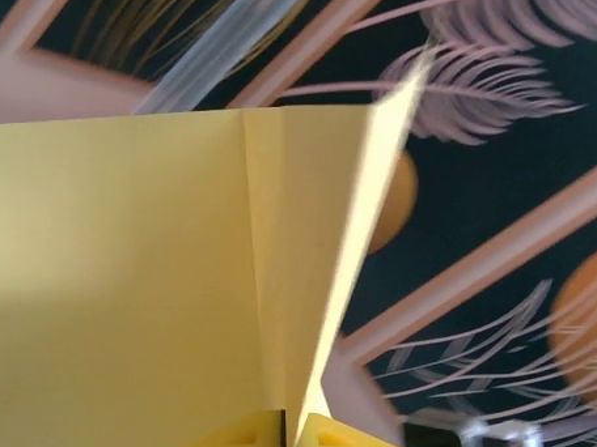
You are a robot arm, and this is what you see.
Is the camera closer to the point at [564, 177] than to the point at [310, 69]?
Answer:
Yes.
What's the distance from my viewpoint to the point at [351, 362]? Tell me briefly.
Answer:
That's 67.1cm.
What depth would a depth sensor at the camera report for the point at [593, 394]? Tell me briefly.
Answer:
57.0cm from the camera.
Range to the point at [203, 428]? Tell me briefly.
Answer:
It's 15.3cm away.
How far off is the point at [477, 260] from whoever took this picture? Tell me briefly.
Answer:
Approximately 61.7cm.
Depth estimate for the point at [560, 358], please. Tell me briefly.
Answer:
Estimated at 58.3cm.
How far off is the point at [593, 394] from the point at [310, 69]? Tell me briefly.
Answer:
Close to 51.0cm.
